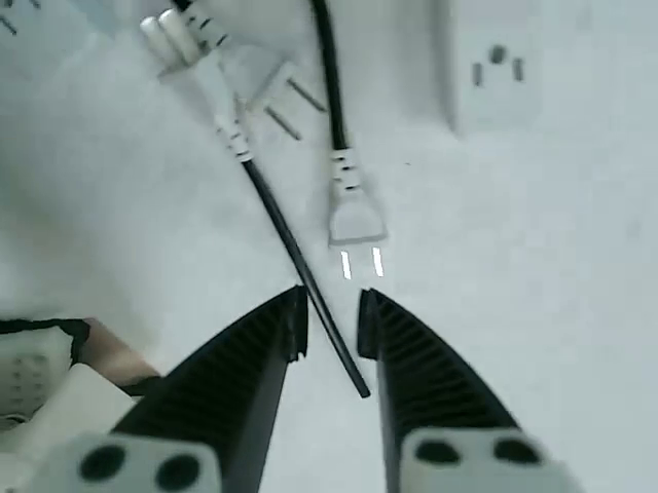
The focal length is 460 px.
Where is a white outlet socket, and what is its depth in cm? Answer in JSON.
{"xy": [487, 40], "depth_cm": 13.8}
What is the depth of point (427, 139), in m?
0.17
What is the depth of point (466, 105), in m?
0.14
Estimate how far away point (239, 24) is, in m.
0.16
